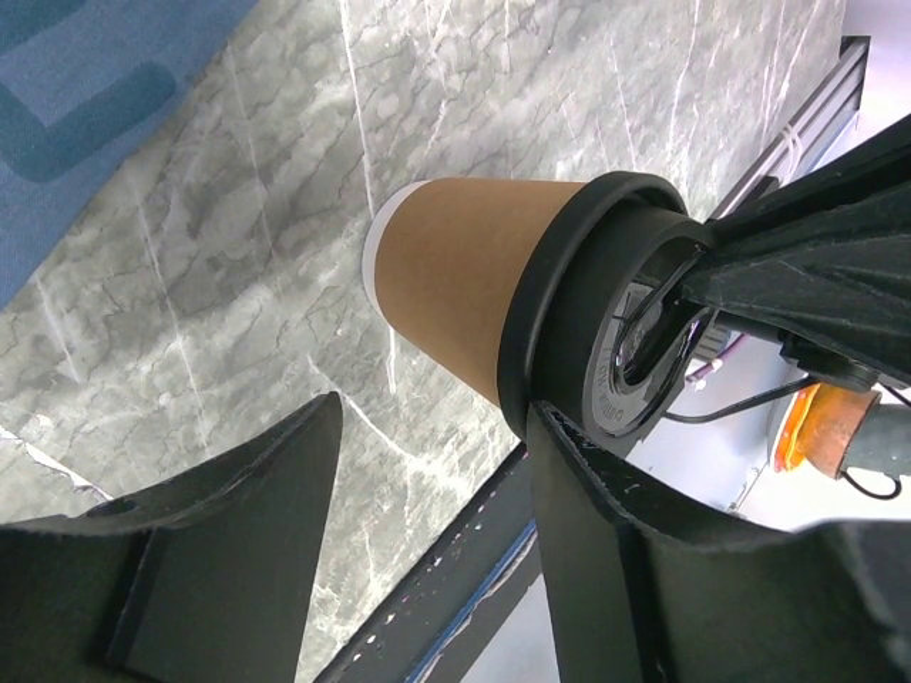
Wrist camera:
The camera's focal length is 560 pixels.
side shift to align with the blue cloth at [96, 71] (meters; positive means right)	-0.081
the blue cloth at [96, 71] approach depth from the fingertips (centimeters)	5.3
